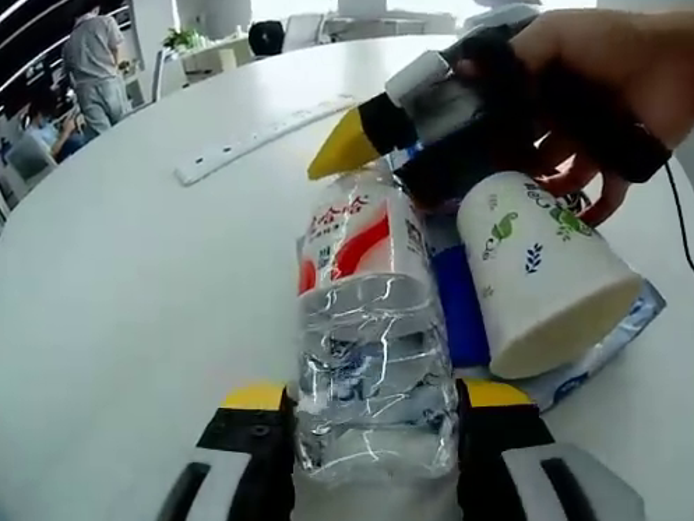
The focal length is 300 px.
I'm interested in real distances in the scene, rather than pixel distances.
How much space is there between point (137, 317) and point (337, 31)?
3027 millimetres

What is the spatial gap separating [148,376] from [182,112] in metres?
0.508

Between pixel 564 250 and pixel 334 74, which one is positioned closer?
pixel 564 250

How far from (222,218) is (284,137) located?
0.139 m

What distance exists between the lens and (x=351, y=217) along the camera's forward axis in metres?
0.124

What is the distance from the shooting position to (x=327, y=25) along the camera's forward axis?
220.5 cm

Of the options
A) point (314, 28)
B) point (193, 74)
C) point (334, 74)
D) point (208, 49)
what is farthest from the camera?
point (193, 74)

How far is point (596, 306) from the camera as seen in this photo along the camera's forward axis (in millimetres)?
70

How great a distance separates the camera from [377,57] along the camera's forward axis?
616mm

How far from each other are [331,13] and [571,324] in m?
3.493

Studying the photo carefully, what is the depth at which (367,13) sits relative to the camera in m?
2.093

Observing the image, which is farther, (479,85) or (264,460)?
(479,85)

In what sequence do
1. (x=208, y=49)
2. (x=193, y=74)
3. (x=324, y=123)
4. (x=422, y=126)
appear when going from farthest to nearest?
(x=193, y=74), (x=208, y=49), (x=324, y=123), (x=422, y=126)

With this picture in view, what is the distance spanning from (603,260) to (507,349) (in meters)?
0.046

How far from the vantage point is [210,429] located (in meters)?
0.075

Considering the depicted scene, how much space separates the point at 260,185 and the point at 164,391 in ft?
0.591

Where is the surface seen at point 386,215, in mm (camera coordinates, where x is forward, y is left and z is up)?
(119, -16, 18)

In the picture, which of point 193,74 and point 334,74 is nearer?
point 334,74

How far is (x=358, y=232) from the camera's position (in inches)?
4.65

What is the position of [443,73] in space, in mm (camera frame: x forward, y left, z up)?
(113, -44, 88)

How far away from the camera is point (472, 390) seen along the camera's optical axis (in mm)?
93

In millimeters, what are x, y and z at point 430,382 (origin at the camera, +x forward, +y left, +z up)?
(91, -28, -41)

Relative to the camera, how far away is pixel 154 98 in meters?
1.166
